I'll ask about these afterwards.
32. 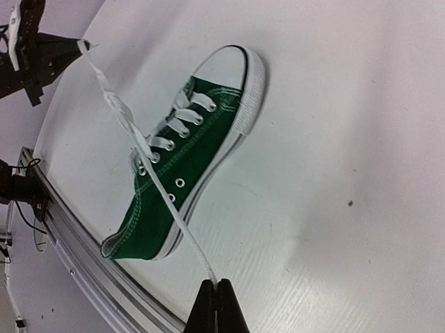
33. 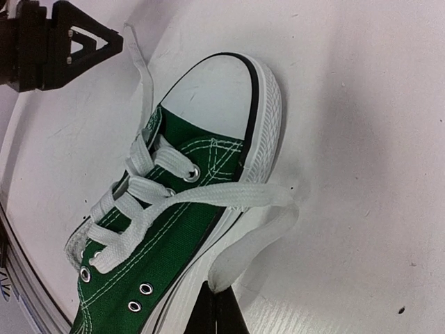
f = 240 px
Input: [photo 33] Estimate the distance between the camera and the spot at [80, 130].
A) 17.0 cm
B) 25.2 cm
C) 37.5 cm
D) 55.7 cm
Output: B)
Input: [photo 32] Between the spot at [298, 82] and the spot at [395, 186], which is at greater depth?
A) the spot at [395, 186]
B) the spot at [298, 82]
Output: B)
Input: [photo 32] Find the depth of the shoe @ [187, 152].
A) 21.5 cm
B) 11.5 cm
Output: A)
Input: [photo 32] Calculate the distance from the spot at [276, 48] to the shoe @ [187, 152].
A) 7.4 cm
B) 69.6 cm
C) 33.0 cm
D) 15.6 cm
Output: D)
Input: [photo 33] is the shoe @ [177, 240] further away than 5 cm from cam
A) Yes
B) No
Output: A)
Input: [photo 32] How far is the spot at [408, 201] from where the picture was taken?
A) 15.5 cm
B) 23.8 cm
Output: A)
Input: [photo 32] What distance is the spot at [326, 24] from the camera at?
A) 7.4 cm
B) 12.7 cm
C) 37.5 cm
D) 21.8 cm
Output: D)
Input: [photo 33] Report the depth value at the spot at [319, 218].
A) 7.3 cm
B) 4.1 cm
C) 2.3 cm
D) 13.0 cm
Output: D)
